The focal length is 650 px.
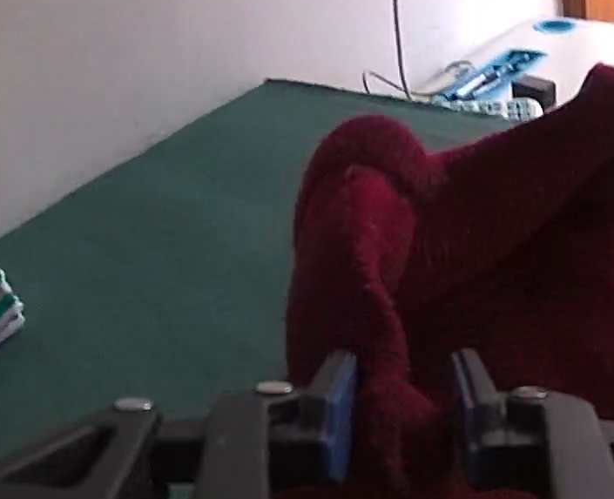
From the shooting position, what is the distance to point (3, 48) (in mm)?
598

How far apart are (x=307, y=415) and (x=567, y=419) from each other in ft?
0.137

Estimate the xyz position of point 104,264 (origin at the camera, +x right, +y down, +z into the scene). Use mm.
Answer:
(-183, 15, 561)

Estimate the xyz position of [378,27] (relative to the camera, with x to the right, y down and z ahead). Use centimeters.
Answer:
(11.1, -35.9, 99.7)

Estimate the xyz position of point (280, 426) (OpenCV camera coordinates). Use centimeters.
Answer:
(-0.5, 2.9, 10.2)

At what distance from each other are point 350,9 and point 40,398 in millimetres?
751

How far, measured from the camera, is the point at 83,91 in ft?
2.244

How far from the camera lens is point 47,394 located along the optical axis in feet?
1.388

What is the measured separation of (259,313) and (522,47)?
98.7cm

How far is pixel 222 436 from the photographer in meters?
0.089

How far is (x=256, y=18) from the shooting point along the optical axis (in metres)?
0.827

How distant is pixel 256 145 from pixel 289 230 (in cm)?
19.9

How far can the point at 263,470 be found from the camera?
0.079m

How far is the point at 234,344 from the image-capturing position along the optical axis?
0.435 meters

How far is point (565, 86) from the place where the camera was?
0.985 metres

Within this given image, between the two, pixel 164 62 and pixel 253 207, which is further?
pixel 164 62

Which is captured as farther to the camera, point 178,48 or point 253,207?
point 178,48

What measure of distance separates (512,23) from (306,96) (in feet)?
2.351

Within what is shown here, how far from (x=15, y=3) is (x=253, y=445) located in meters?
0.651

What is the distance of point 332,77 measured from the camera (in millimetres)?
958
